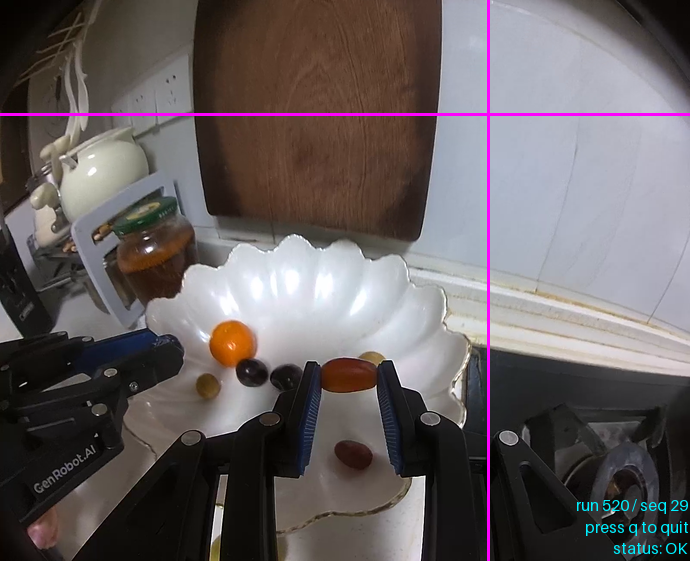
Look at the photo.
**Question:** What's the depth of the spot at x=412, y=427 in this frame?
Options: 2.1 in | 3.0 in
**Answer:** 3.0 in

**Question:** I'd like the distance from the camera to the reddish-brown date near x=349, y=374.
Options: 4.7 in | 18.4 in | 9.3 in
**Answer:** 4.7 in

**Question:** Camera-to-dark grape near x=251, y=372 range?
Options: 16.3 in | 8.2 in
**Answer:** 8.2 in

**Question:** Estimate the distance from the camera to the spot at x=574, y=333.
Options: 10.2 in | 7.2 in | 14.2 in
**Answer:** 10.2 in

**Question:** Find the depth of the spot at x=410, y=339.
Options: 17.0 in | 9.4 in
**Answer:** 9.4 in

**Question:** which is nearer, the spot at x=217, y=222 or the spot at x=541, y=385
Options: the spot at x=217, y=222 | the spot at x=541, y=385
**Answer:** the spot at x=541, y=385

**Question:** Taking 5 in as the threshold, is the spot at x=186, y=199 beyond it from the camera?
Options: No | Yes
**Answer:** Yes

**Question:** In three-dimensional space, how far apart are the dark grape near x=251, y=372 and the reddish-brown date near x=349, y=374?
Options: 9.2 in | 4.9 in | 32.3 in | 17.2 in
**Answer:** 4.9 in

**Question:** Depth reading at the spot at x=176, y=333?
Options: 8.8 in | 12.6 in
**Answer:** 8.8 in

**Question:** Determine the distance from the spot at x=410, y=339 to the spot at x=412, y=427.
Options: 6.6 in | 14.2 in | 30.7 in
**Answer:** 6.6 in

